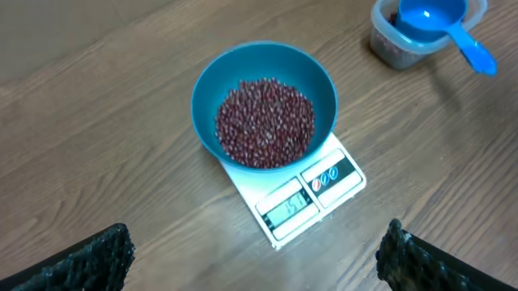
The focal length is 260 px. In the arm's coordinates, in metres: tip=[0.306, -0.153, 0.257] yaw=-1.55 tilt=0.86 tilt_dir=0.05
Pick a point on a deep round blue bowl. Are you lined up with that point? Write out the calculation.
Deep round blue bowl: pixel (203, 97)
Going straight down, the gripper lands at: (264, 252)
Gap right in the image: about -0.075 m
Gap up in the image: about 0.176 m
Image right, in the arm's axes = (cos(yaw), sin(yaw)) = (cos(-1.55), sin(-1.55)) = (0.021, -1.000)
Image up, in the arm's axes = (-sin(yaw), cos(yaw)) = (1.000, 0.021)
Move = gap right * image right + gap up * image up = -0.075 * (0.021, -1.000) + 0.176 * (1.000, 0.021) = (0.174, 0.079) m
Target = tip + move = (0.306, -0.153) + (0.174, 0.079) = (0.480, -0.074) m
Distance to move = sqrt(0.174^2 + 0.079^2) = 0.191 m
Lined up (within 0.02 m)? 0.191 >= 0.02, so no
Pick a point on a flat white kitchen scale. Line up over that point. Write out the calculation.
Flat white kitchen scale: pixel (324, 182)
Going straight down, the gripper lands at: (264, 252)
Gap right in the image: about 0.079 m
Gap up in the image: about 0.086 m
Image right, in the arm's axes = (cos(yaw), sin(yaw)) = (cos(-1.55), sin(-1.55)) = (0.021, -1.000)
Image up, in the arm's axes = (-sin(yaw), cos(yaw)) = (1.000, 0.021)
Move = gap right * image right + gap up * image up = 0.079 * (0.021, -1.000) + 0.086 * (1.000, 0.021) = (0.088, -0.077) m
Target = tip + move = (0.306, -0.153) + (0.088, -0.077) = (0.394, -0.230) m
Distance to move = sqrt(0.088^2 + (-0.077)^2) = 0.117 m
Lined up before moving (within 0.02 m)? 0.117 >= 0.02, so no
